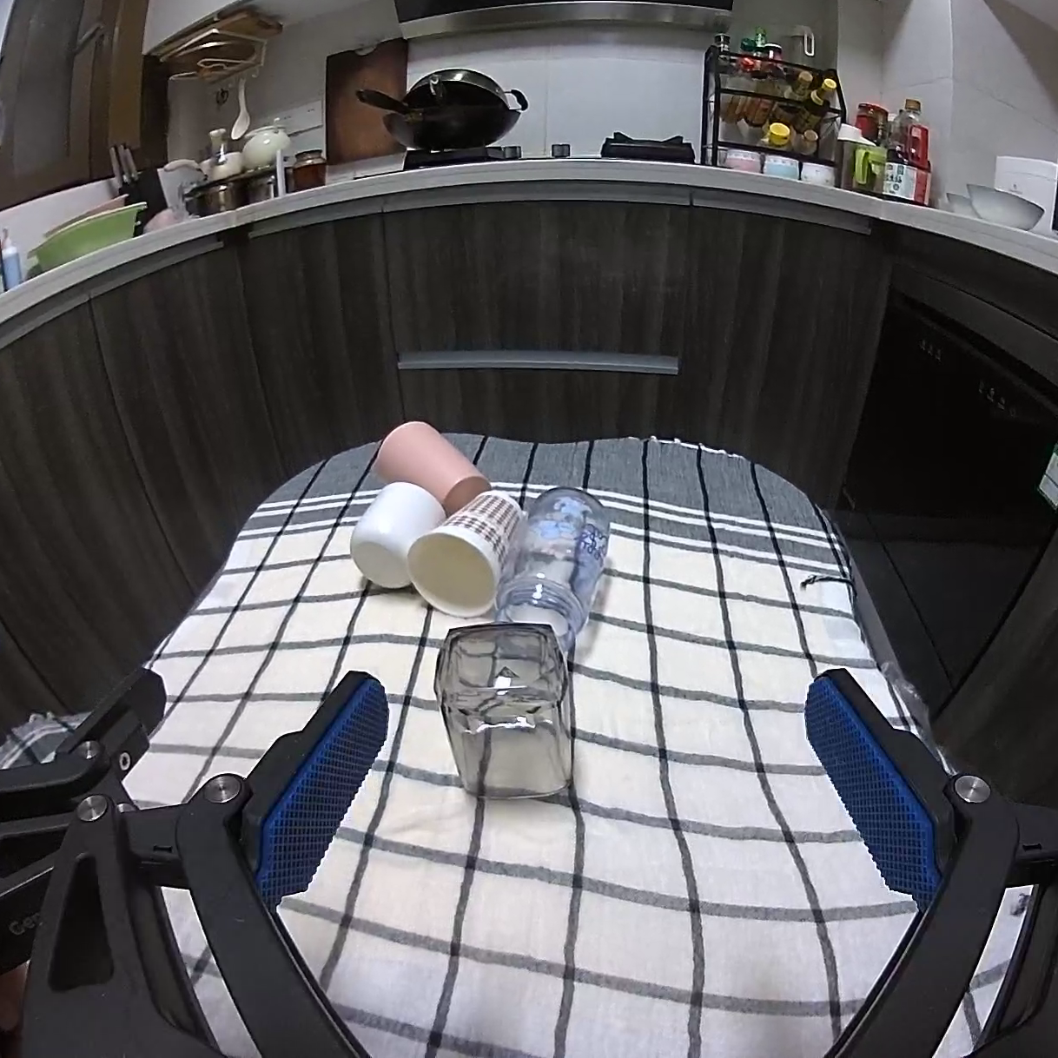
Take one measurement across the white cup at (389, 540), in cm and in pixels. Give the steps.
True size ≈ 8.5 cm
Edges: (370, 582), (416, 486)
Apparent size = √((416 − 370)² + (582 − 486)²) = 106 px
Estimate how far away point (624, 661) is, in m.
0.36
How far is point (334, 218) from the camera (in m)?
0.85
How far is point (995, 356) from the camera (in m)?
0.55
